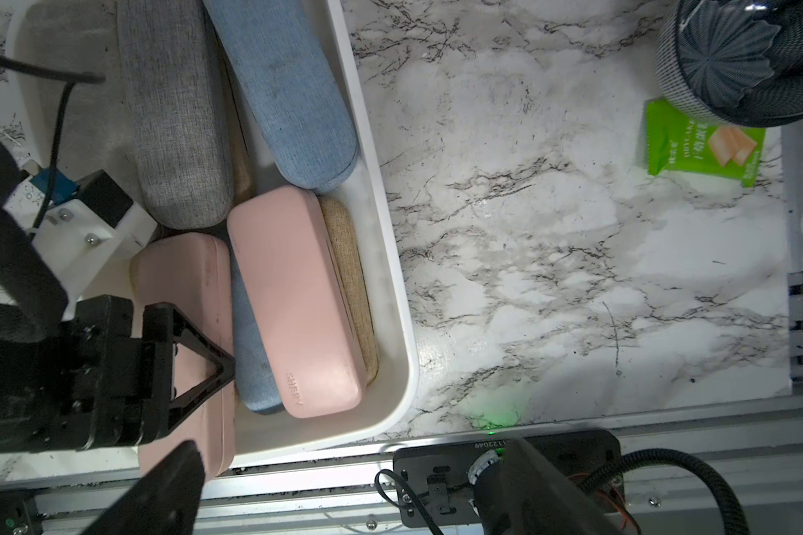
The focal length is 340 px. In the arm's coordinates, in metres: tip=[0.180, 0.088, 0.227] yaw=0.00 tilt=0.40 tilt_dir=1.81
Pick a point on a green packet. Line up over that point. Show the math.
Green packet: at (692, 146)
Going straight down, the gripper lands at: (380, 316)
Gap right in the picture ≈ 0.240 m
Gap up in the picture ≈ 0.132 m
Picture right, in the arm's axes = (cos(yaw), sin(yaw)) = (cos(0.00), sin(0.00)) = (1.000, 0.000)
Picture up, in the arm's axes = (-sin(yaw), cos(yaw)) = (0.000, 1.000)
Move = gap right × picture right + gap up × picture up = 0.240 × (1.000, 0.000) + 0.132 × (0.000, 1.000) = (0.240, 0.132) m
Goal = tip + move = (0.180, 0.088) + (0.240, 0.132) = (0.420, 0.220) m
Length of the move = √(0.240² + 0.132²) = 0.274 m
Lined up to begin with (within 0.02 m)? 0.274 ≥ 0.02, so no
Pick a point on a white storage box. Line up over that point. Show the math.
White storage box: at (276, 435)
Going straight down, the gripper lands at: (380, 316)
Gap right in the picture ≈ -0.081 m
Gap up in the picture ≈ -0.084 m
Picture right, in the arm's axes = (cos(yaw), sin(yaw)) = (cos(0.00), sin(0.00)) = (1.000, 0.000)
Picture up, in the arm's axes = (-sin(yaw), cos(yaw)) = (0.000, 1.000)
Move = gap right × picture right + gap up × picture up = -0.081 × (1.000, 0.000) + (-0.084) × (0.000, 1.000) = (-0.081, -0.084) m
Goal = tip + move = (0.180, 0.088) + (-0.081, -0.084) = (0.099, 0.004) m
Length of the move = √((-0.081)² + (-0.084)²) = 0.117 m
Lined up to begin with (within 0.02 m)? 0.117 ≥ 0.02, so no
